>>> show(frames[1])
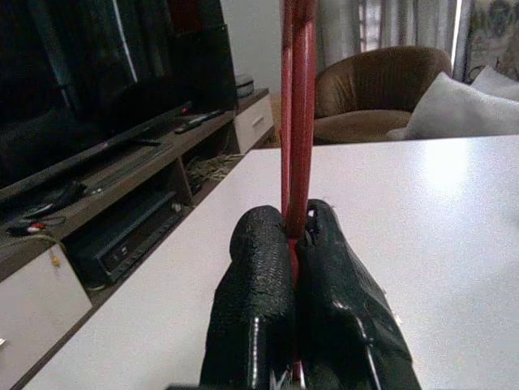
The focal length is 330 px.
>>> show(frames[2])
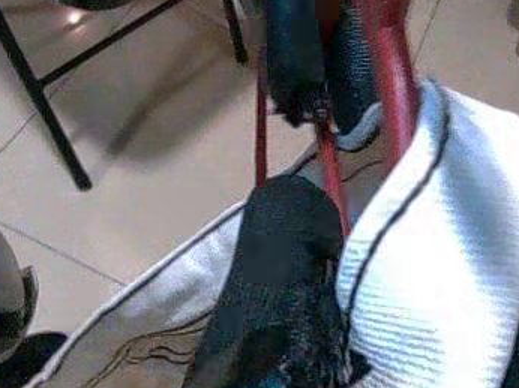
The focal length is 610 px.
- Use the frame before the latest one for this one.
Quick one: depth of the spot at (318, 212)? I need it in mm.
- Approximately 83 millimeters.
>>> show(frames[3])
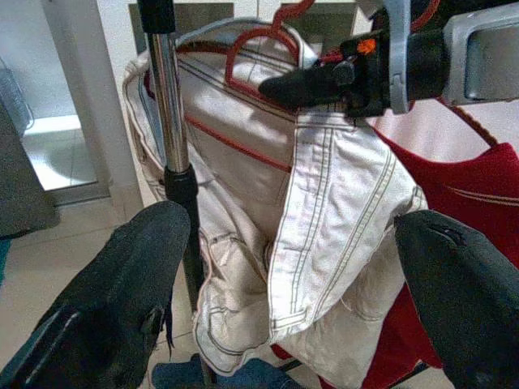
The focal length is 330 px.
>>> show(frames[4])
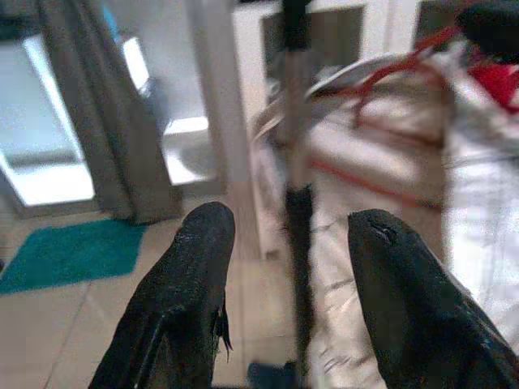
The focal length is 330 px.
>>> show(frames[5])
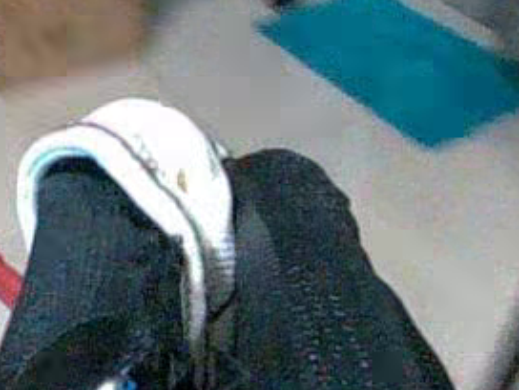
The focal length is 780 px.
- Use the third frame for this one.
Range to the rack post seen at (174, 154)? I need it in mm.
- That's 298 millimeters.
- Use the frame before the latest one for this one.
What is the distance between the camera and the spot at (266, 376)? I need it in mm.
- It's roughly 843 millimeters from the lens.
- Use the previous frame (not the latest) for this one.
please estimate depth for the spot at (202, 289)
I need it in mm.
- It's roughly 63 millimeters from the lens.
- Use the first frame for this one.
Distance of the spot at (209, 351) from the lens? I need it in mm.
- Estimated at 60 millimeters.
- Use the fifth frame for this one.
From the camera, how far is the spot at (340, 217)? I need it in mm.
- The spot at (340, 217) sits about 78 millimeters away.
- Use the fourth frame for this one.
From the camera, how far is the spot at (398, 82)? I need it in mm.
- Close to 272 millimeters.
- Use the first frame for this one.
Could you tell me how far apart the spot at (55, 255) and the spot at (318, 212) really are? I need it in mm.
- Best guess: 876 millimeters.
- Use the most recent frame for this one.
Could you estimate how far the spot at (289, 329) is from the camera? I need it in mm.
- Depth: 67 millimeters.
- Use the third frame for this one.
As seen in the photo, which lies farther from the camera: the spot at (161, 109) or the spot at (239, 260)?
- Farther: the spot at (239, 260)
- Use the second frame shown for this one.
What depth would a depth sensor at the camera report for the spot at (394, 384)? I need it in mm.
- The spot at (394, 384) sits about 61 millimeters away.
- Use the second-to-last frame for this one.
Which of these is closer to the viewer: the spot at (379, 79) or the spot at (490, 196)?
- The spot at (490, 196).
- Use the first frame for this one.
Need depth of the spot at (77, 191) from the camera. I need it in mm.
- 882 millimeters, roughly.
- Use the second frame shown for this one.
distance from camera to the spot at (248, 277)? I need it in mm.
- Estimated at 69 millimeters.
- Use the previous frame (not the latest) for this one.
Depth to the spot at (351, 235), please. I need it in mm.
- Depth: 96 millimeters.
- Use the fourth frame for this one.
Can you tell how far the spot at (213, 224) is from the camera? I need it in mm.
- Looks like 83 millimeters.
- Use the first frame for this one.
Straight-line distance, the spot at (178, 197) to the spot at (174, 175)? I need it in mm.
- About 86 millimeters, straight-line.
